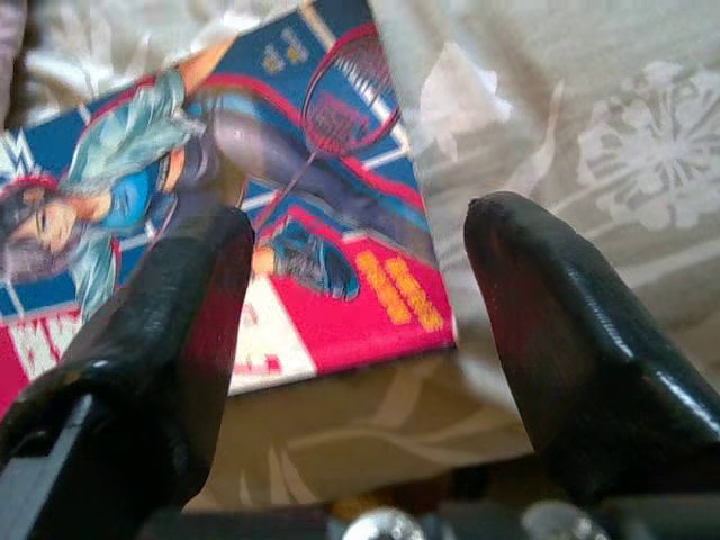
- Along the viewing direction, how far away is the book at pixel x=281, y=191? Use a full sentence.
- The distance from the camera to the book at pixel x=281, y=191 is 174 millimeters.
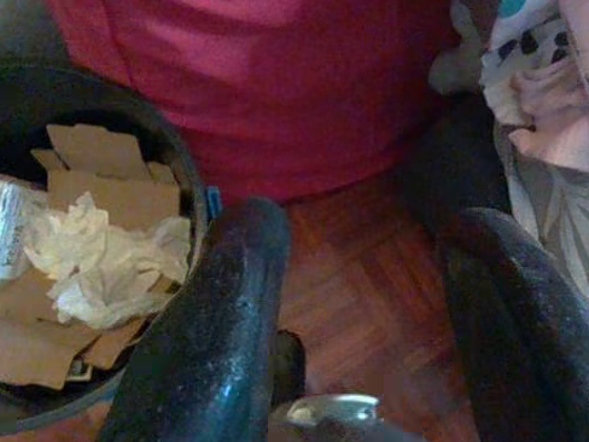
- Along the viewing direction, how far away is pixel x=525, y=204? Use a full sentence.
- The distance from the camera to pixel x=525, y=204 is 435 millimeters.
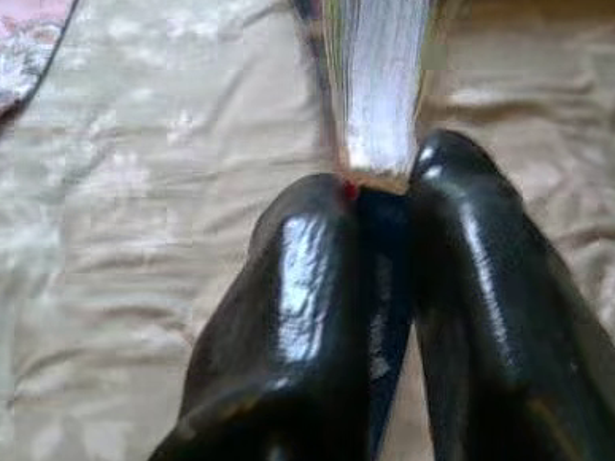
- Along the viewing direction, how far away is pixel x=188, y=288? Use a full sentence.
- The distance from the camera to pixel x=188, y=288 is 555 millimeters.
